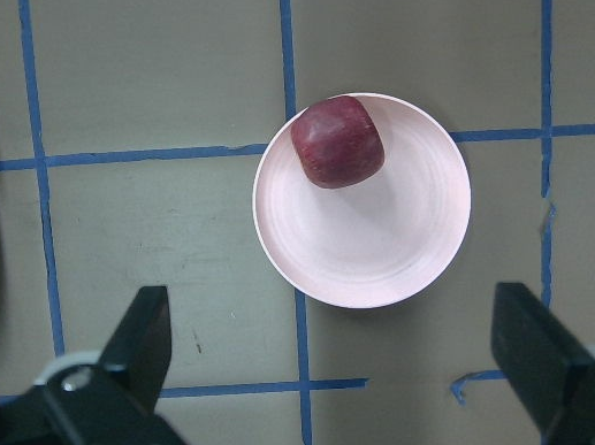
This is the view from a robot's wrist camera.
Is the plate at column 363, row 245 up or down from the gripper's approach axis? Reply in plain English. You'd move down.
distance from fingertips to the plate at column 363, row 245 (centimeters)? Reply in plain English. Looks like 36.1 cm.
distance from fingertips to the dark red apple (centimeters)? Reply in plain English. Looks like 27.6 cm.
